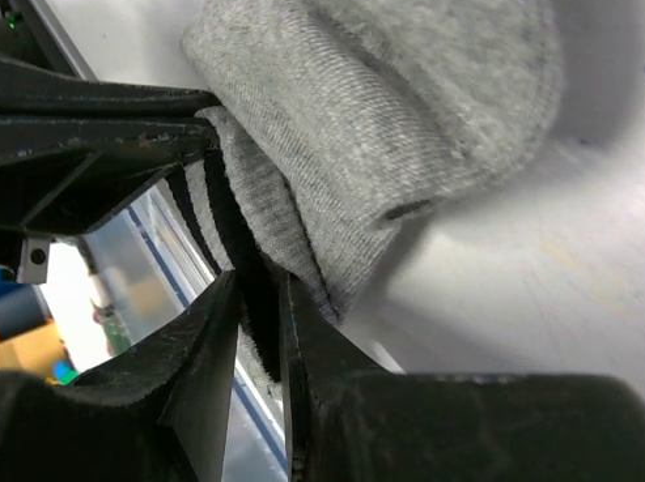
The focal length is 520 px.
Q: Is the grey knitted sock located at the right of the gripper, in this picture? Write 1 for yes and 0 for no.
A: 1
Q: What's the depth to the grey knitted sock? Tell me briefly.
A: The depth of the grey knitted sock is 85 mm.
